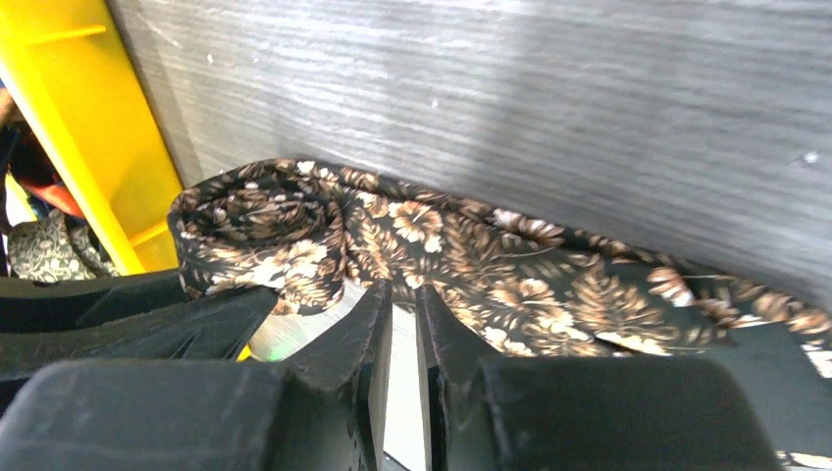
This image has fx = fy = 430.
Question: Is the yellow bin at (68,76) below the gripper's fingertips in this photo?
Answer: no

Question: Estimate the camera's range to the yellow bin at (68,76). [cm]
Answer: 21.9 cm

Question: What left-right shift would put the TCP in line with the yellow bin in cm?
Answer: left: 17.5 cm

